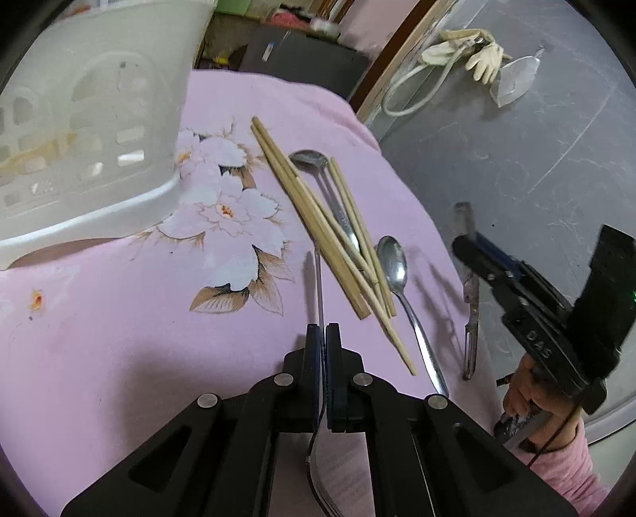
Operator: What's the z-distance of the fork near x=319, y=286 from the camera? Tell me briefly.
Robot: About 0.162 meters from the camera.
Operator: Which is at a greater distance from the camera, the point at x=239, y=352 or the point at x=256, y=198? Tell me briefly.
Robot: The point at x=256, y=198 is farther.
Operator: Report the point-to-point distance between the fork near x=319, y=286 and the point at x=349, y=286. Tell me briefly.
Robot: They're about 0.023 meters apart.
